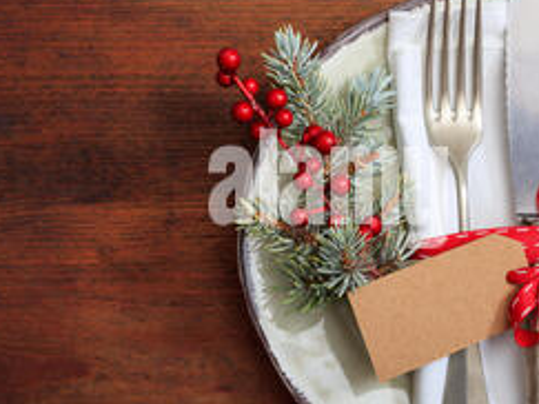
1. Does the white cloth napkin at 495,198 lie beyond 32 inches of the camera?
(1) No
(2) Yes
1
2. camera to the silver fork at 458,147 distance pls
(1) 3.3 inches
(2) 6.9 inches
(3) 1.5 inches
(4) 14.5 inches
4
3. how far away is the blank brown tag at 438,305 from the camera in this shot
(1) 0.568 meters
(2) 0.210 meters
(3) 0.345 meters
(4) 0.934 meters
3
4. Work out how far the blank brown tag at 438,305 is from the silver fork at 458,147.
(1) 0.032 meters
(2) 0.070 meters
2
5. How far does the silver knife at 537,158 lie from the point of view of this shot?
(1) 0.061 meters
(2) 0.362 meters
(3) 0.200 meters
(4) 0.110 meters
2
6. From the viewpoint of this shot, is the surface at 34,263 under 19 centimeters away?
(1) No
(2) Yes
1
